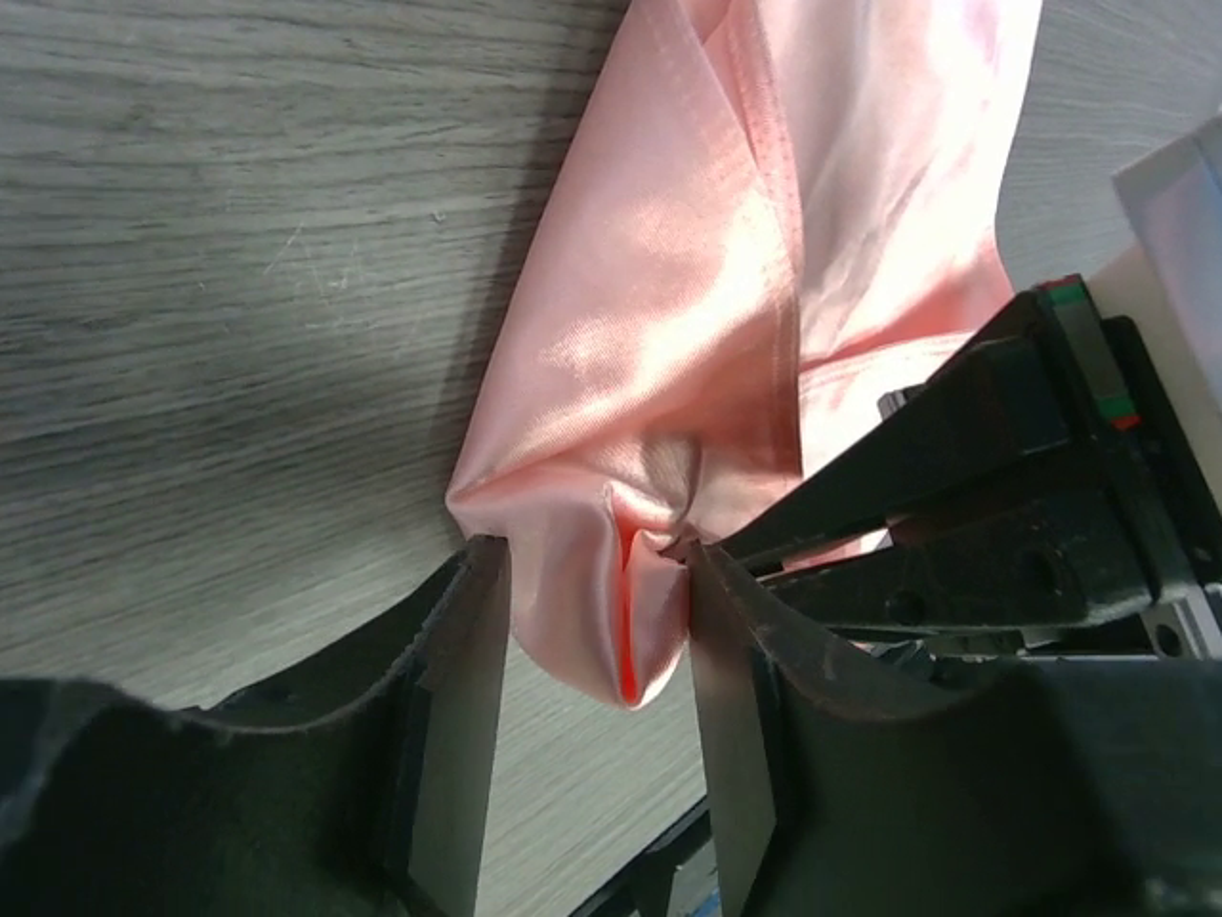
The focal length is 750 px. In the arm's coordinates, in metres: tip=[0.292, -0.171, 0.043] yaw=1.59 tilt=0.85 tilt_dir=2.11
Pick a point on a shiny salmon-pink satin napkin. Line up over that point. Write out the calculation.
Shiny salmon-pink satin napkin: at (766, 253)
Where the gripper would land: (542, 523)
Offset right in the image: about 0.064 m
Offset up in the image: about 0.048 m
Image right, in the arm's axes = (cos(yaw), sin(yaw)) = (cos(1.59), sin(1.59)) = (-0.019, 1.000)
Image up, in the arm's axes = (-sin(yaw), cos(yaw)) = (-1.000, -0.019)
Move = offset right * image right + offset up * image up = 0.064 * (-0.019, 1.000) + 0.048 * (-1.000, -0.019) = (-0.049, 0.063) m
Goal = tip + move = (0.292, -0.171) + (-0.049, 0.063) = (0.243, -0.108) m
Distance to move = sqrt((-0.049)^2 + 0.063^2) = 0.080 m
Already lined up (within 0.02 m)? 0.080 >= 0.02, so no
